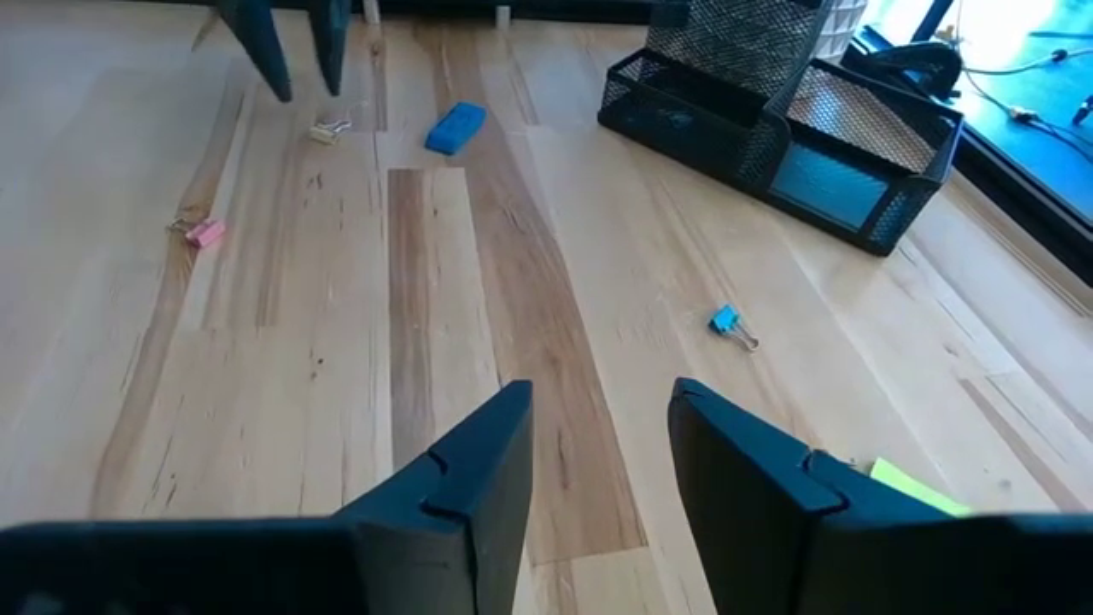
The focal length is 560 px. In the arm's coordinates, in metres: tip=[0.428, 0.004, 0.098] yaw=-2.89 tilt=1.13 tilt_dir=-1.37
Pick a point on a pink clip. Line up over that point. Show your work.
Pink clip: pixel (204, 234)
Going straight down, the gripper lands at: (552, 586)
Offset right in the image ≈ -0.172 m
Offset up in the image ≈ 0.150 m
Image right, in the arm's axes = (cos(yaw), sin(yaw)) = (cos(-2.89), sin(-2.89)) = (-0.969, -0.249)
Image up, in the arm's axes = (-sin(yaw), cos(yaw)) = (0.249, -0.969)
Move = offset right × image right + offset up × image up = -0.172 × (-0.969, -0.249) + 0.150 × (0.249, -0.969) = (0.204, -0.103) m
New position = tip + move = (0.428, 0.004) + (0.204, -0.103) = (0.632, -0.099) m
Distance to move = √(0.204² + (-0.103)²) = 0.229 m
Lined up to begin with (within 0.02 m)? 0.229 ≥ 0.02, so no
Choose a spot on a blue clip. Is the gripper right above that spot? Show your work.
Blue clip: pixel (728, 322)
Going straight down, the gripper lands at: (552, 586)
Offset right in the image ≈ 0.084 m
Offset up in the image ≈ 0.121 m
Image right, in the arm's axes = (cos(yaw), sin(yaw)) = (cos(-2.89), sin(-2.89)) = (-0.969, -0.249)
Image up, in the arm's axes = (-sin(yaw), cos(yaw)) = (0.249, -0.969)
Move = offset right × image right + offset up × image up = 0.084 × (-0.969, -0.249) + 0.121 × (0.249, -0.969) = (-0.051, -0.138) m
New position = tip + move = (0.428, 0.004) + (-0.051, -0.138) = (0.377, -0.134) m
Distance to move = √((-0.051)² + (-0.138)²) = 0.147 m
Lined up (within 0.02 m)? 0.147 ≥ 0.02, so no
